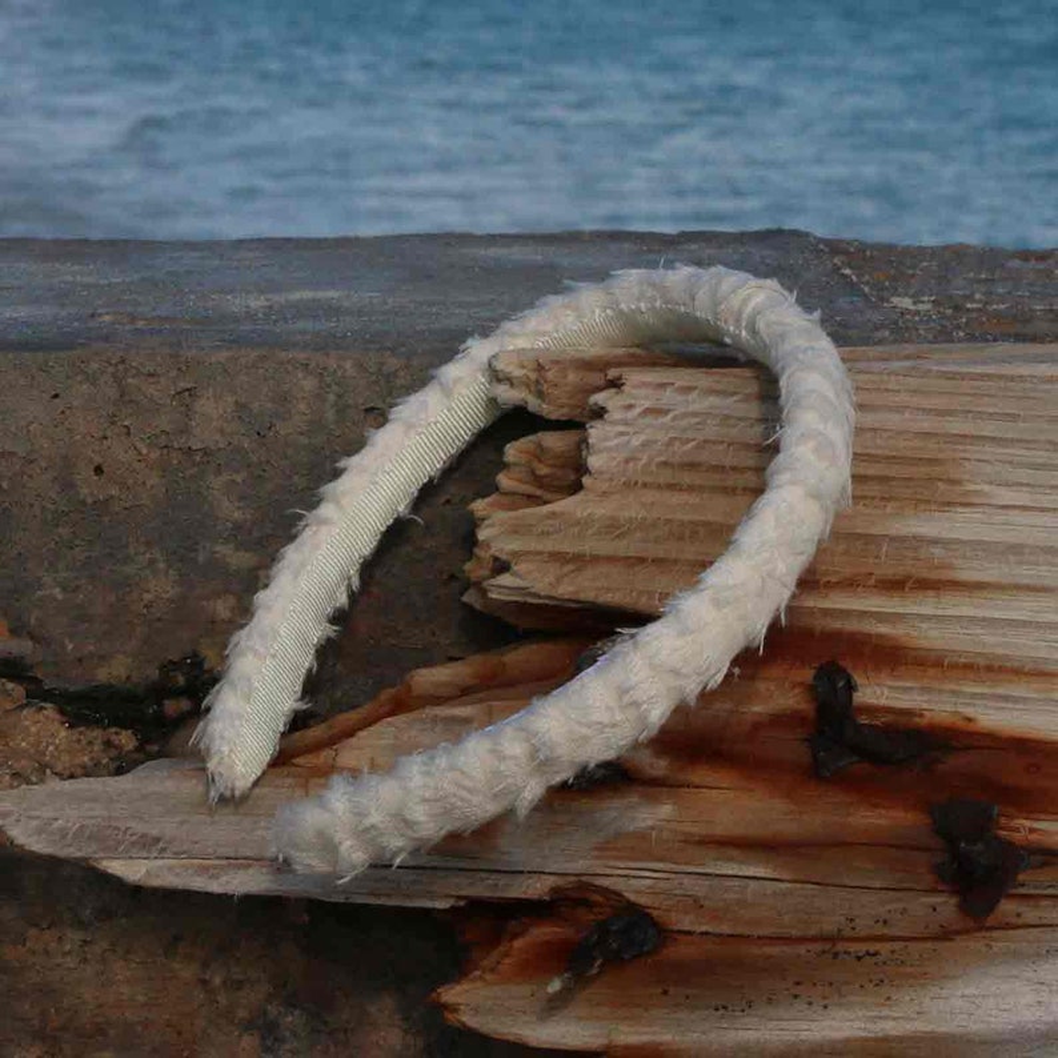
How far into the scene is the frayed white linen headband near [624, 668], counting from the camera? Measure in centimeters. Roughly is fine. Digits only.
44

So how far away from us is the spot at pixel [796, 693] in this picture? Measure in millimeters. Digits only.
465

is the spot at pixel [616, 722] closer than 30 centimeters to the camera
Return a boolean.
false

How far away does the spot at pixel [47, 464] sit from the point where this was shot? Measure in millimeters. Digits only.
547

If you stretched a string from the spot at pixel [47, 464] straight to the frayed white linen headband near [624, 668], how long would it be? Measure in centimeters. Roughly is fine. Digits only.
17

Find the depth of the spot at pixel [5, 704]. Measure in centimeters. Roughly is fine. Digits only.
54

